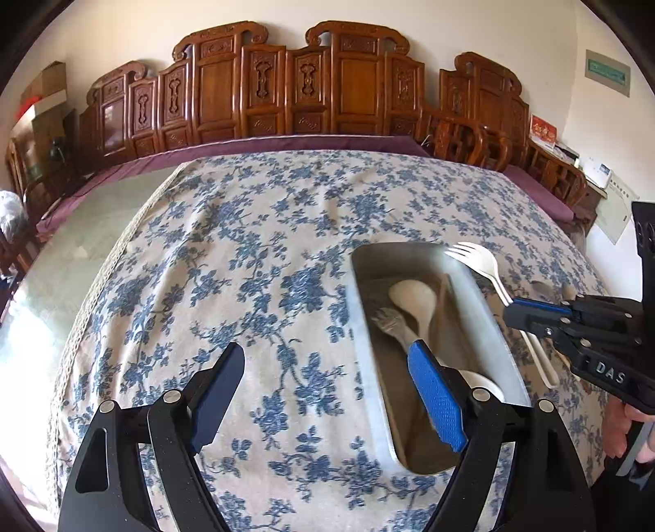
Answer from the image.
* **farther item, the long metal tray at x=362, y=327 vs the wooden chopstick at x=442, y=300:** The wooden chopstick.
* **viewer distance to the metal fork at x=391, y=321:** 22 cm.
* **front-most of the spot at pixel x=177, y=395, the spot at pixel x=364, y=194:** The spot at pixel x=177, y=395.
* **closest to lens, the spot at pixel x=389, y=286 or the spot at pixel x=300, y=141:** The spot at pixel x=389, y=286.
* **the white spoon at x=413, y=296 camera range:** 25 cm.
